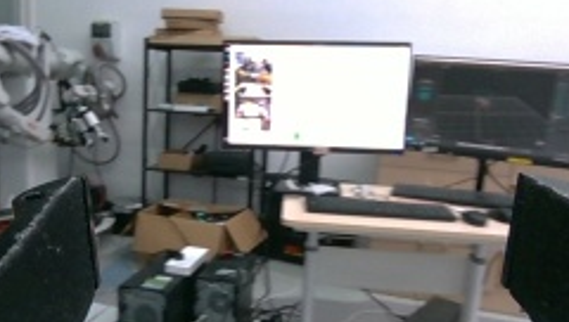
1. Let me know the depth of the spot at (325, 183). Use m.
1.861
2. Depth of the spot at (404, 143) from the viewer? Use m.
1.740
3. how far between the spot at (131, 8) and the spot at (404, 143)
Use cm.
218.7
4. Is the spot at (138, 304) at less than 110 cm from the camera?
no
